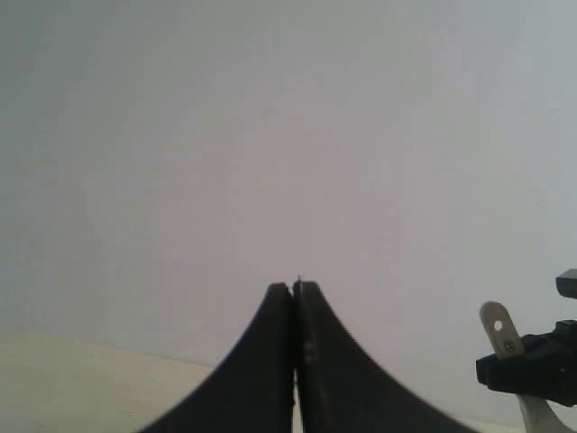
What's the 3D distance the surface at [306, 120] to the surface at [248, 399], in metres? I'd say 0.598 m.
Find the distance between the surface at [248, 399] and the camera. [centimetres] Around 6.7 cm.
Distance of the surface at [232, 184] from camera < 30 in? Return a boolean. true
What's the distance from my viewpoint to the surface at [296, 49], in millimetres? Roughly 626 mm from the viewpoint.
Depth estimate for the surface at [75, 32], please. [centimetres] I'd say 58.2 cm.
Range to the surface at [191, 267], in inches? It's about 26.1 in away.
